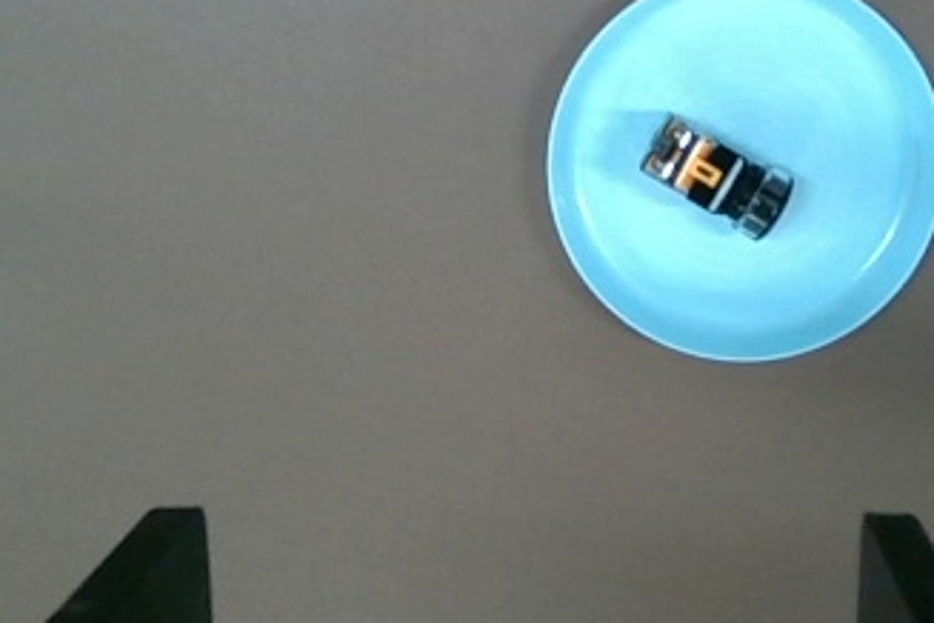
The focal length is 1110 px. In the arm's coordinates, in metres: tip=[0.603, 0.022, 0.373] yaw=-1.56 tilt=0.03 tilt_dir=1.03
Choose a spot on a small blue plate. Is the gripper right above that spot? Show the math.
Small blue plate: at (624, 261)
Spot straight below the gripper: (604, 228)
Error right in the image ≈ 0.010 m
Error up in the image ≈ -0.017 m
Image right, in the arm's axes = (cos(yaw), sin(yaw)) = (cos(-1.56), sin(-1.56)) = (0.011, -1.000)
Image up, in the arm's axes = (-sin(yaw), cos(yaw)) = (1.000, 0.011)
Move = error right * image right + error up * image up = 0.010 * (0.011, -1.000) + (-0.017) * (1.000, 0.011) = (-0.017, -0.010) m
New position = tip + move = (0.603, 0.022) + (-0.017, -0.010) = (0.586, 0.012) m
Length of the move = sqrt((-0.017)^2 + (-0.010)^2) = 0.01972 m
Lined up (within 0.02 m)? 0.01972 < 0.02, so yes
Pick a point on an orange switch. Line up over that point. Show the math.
Orange switch: at (715, 175)
Spot straight below the gripper: (604, 228)
Error right in the image ≈ 0.052 m
Error up in the image ≈ 0.027 m
Image right, in the arm's axes = (cos(yaw), sin(yaw)) = (cos(-1.56), sin(-1.56)) = (0.011, -1.000)
Image up, in the arm's axes = (-sin(yaw), cos(yaw)) = (1.000, 0.011)
Move = error right * image right + error up * image up = 0.052 * (0.011, -1.000) + 0.027 * (1.000, 0.011) = (0.028, -0.052) m
New position = tip + move = (0.603, 0.022) + (0.028, -0.052) = (0.631, -0.030) m
Length of the move = sqrt(0.028^2 + (-0.052)^2) = 0.059 m
Lined up to begin with (within 0.02 m)? 0.059 >= 0.02, so no
